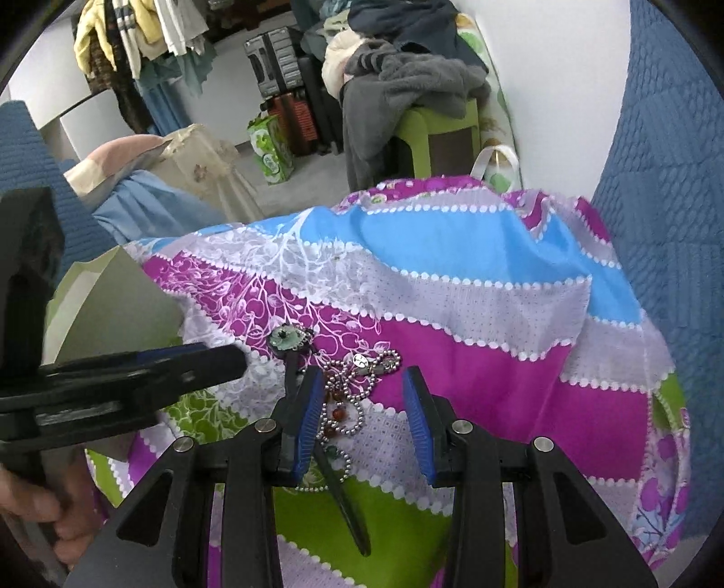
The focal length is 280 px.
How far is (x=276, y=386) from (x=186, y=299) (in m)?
0.135

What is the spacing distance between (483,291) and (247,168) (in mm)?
1830

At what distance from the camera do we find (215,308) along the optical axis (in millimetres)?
247

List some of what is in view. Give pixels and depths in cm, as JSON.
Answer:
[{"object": "cloth", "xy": [498, 389], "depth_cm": 15.3}]

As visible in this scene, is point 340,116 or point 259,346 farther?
point 340,116

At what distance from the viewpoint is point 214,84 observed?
143.5cm

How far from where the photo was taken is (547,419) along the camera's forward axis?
5.03 inches

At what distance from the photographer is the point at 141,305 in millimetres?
199

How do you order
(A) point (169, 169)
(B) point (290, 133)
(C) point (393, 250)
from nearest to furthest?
(C) point (393, 250) < (A) point (169, 169) < (B) point (290, 133)

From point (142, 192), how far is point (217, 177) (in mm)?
294

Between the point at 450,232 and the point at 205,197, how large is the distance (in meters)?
0.708

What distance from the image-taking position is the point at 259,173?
4.790 feet

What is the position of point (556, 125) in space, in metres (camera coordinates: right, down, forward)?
(0.356, -0.319, 0.329)

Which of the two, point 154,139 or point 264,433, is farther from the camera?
point 154,139

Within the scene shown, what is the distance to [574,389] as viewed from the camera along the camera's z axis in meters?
0.136

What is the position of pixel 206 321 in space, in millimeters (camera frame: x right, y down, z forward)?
(-142, 18, 231)

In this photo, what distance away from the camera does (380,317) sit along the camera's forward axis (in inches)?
7.94

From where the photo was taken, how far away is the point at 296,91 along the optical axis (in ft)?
3.732
